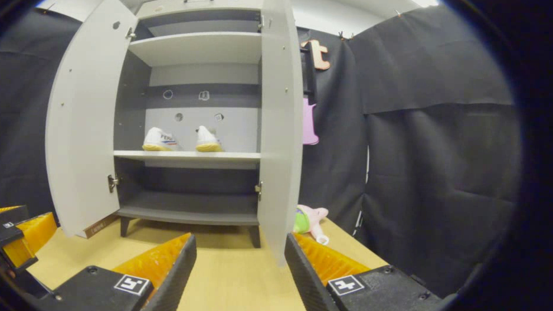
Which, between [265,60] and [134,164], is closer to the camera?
[265,60]

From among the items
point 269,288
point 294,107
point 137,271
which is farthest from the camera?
point 269,288

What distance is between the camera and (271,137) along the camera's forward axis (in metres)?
0.401

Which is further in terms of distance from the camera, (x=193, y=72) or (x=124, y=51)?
(x=193, y=72)

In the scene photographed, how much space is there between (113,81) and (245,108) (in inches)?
20.85

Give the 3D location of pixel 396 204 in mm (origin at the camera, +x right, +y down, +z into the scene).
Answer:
(725, 303, 916)

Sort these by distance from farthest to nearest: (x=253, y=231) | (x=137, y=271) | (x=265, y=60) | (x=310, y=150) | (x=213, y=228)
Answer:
(x=310, y=150) > (x=213, y=228) > (x=253, y=231) > (x=265, y=60) > (x=137, y=271)

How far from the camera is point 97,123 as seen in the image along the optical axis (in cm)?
32.3

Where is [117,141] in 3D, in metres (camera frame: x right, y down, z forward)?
(-0.495, -0.060, 0.443)

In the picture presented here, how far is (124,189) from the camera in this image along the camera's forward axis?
1.534ft

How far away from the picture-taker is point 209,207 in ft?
1.816

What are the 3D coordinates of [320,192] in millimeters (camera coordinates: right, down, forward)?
(277, 250, 1133)

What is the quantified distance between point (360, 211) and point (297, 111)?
47.84 inches

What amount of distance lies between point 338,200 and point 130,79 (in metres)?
1.322

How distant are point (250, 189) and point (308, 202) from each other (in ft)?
1.638

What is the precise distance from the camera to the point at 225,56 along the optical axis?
66.4 cm

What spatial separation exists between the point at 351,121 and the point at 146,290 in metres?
1.259

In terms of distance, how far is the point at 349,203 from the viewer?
3.887 feet

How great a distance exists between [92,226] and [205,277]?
0.448 metres

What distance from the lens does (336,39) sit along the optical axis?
1.139 metres

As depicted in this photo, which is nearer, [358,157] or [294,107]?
[294,107]

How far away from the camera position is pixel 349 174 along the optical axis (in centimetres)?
116.3

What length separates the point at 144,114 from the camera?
2.095 ft
